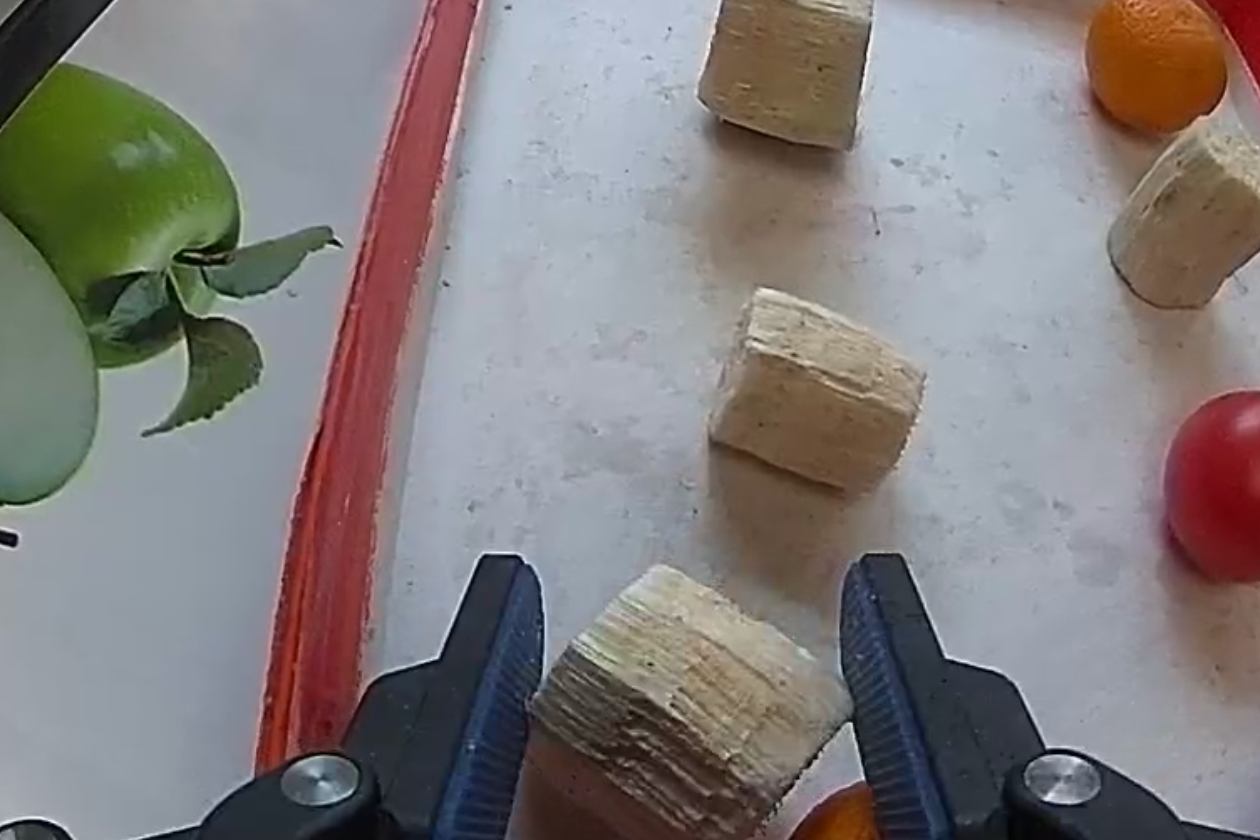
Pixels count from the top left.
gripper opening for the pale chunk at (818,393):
3 cm
